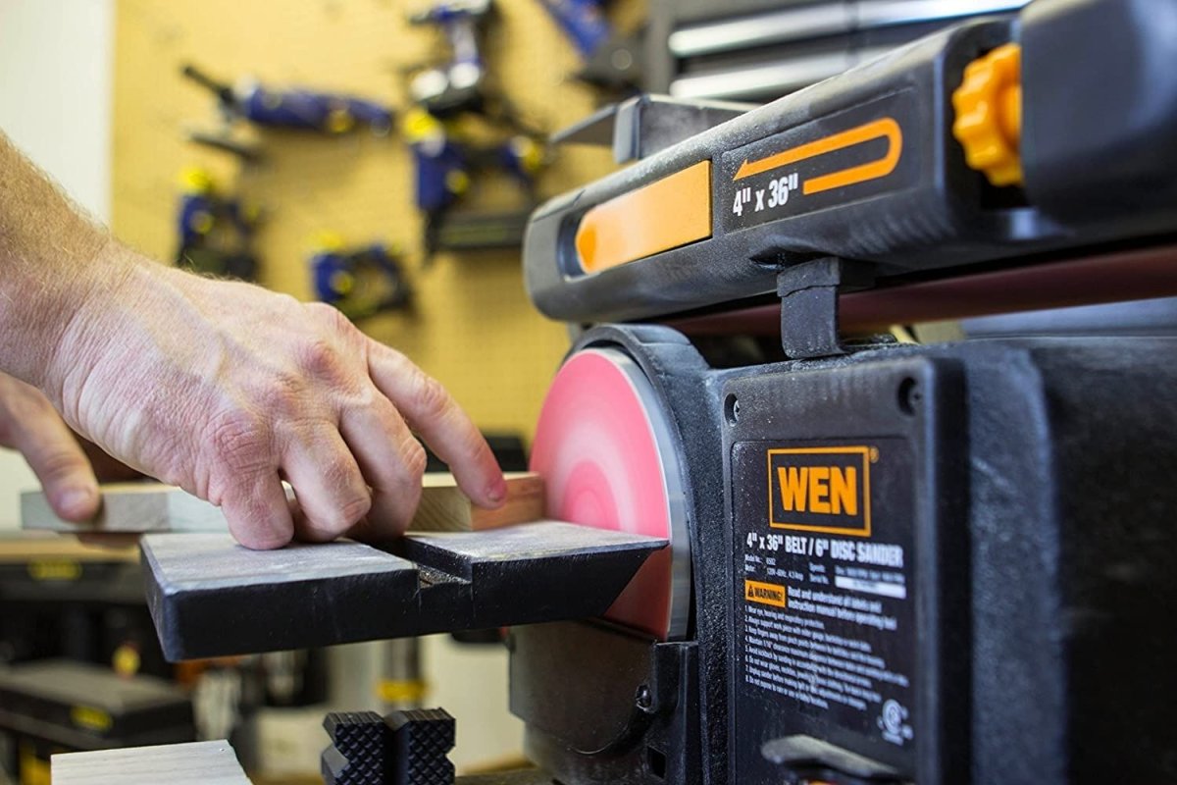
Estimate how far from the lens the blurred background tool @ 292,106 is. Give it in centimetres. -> 221.3 centimetres
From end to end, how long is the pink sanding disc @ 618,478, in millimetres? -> 134 millimetres
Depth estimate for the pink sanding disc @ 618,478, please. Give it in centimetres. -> 73.0 centimetres
